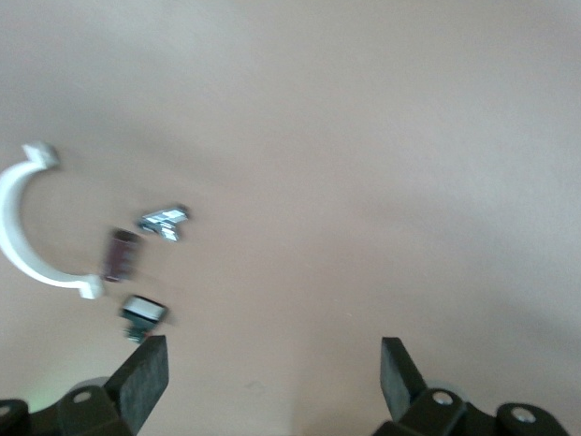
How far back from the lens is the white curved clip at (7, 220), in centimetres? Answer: 45.7 cm
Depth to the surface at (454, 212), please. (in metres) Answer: 0.429 m
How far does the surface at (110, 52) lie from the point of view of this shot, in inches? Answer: 16.1 in
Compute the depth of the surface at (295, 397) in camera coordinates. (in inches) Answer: 20.2 in
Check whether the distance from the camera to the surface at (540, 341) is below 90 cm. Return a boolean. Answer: true
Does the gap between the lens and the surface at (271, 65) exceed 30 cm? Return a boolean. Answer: true
